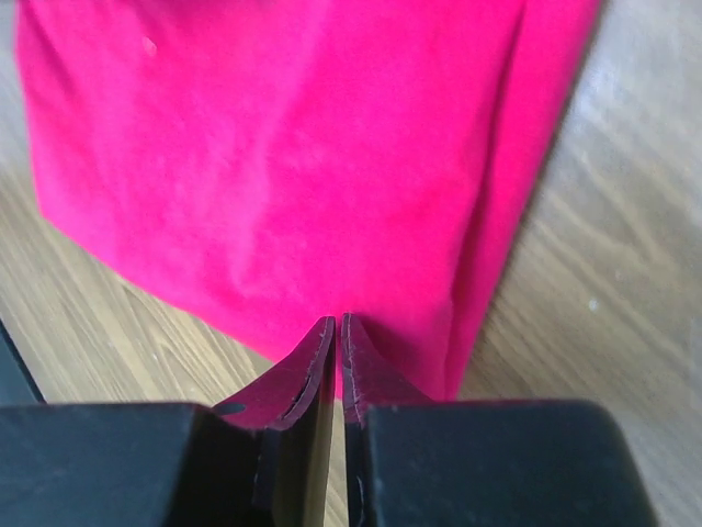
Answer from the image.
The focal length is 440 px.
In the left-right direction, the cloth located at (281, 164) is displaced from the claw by 2.1 cm left.
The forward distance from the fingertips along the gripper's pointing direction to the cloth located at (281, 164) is 5.2 cm.
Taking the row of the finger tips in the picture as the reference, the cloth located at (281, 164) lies above it.
